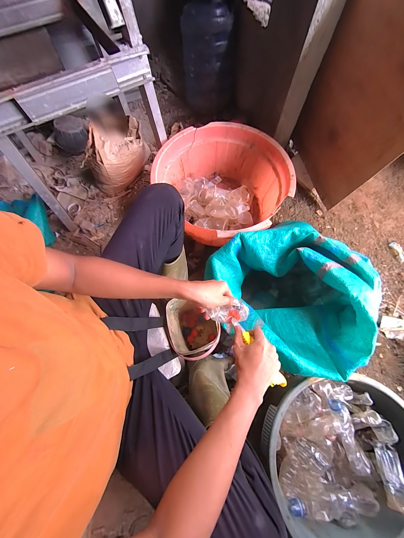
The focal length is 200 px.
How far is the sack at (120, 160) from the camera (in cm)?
91.2
